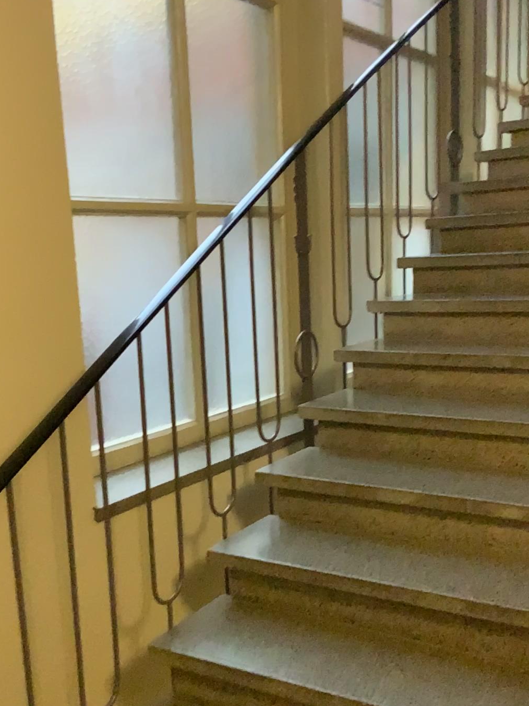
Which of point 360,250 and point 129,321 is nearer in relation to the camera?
point 129,321

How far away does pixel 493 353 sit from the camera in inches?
123

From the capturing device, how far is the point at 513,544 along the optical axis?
7.61 ft

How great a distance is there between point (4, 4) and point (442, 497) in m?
1.78

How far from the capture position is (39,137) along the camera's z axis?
222 centimetres

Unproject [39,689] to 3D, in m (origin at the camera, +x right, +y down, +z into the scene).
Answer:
(-0.63, 0.94, 2.27)

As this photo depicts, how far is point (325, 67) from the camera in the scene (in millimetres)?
3584

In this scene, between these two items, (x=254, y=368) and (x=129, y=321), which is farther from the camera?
(x=254, y=368)

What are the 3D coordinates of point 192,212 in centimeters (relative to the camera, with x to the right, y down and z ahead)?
(-27, -53, 315)

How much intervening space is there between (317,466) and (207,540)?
494 millimetres

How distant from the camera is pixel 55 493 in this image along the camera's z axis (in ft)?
7.27

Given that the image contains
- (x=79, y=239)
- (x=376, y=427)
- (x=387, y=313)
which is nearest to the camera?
(x=79, y=239)

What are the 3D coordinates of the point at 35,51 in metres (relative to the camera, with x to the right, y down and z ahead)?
(-0.59, -0.78, 2.18)

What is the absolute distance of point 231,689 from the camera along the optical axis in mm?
2144

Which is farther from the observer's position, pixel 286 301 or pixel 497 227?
pixel 497 227

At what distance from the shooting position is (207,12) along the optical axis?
11.2 ft

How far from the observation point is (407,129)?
433cm

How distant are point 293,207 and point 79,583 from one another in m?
1.55

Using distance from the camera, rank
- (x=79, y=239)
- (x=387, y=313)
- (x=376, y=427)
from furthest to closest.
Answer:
(x=387, y=313), (x=376, y=427), (x=79, y=239)

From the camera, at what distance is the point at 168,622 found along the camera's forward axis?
276 cm

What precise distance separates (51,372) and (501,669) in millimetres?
1413

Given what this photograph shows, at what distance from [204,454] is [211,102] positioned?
161 cm

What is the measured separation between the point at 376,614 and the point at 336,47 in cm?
246
